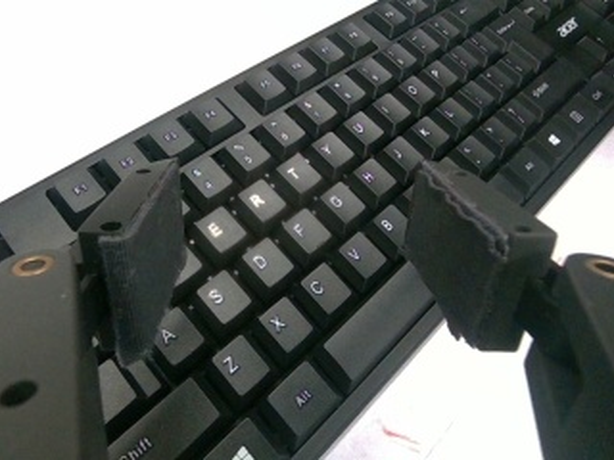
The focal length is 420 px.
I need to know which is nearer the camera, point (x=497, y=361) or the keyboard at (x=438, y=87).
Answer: Point (x=497, y=361) is the nearer one.
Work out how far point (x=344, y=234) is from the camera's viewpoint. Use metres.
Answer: Maybe 0.155 m.
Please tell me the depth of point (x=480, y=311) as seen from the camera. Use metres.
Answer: Estimated at 0.087 m.
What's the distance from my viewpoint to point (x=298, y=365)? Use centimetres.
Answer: About 13.0 cm from the camera.
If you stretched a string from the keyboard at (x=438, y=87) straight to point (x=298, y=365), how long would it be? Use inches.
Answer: It comes to 5.8 in.
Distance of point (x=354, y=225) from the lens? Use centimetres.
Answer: The depth is 15.9 cm.
